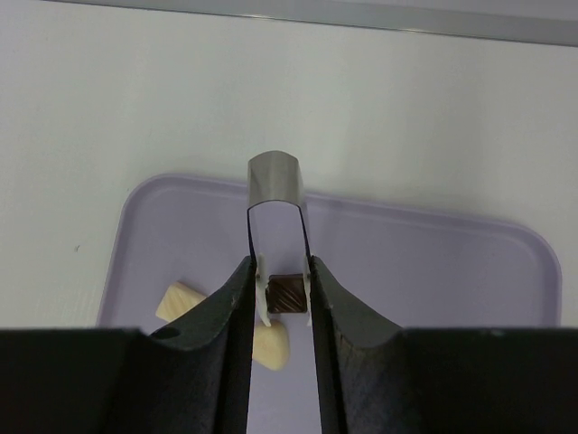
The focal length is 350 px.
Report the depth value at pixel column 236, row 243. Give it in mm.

257 millimetres

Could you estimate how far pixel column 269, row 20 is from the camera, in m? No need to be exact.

0.29 metres

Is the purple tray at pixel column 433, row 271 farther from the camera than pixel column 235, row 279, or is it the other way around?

the purple tray at pixel column 433, row 271

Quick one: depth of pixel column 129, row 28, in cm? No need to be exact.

30 centimetres

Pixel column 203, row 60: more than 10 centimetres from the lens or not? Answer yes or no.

yes

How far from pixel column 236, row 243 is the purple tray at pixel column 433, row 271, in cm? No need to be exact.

14 centimetres

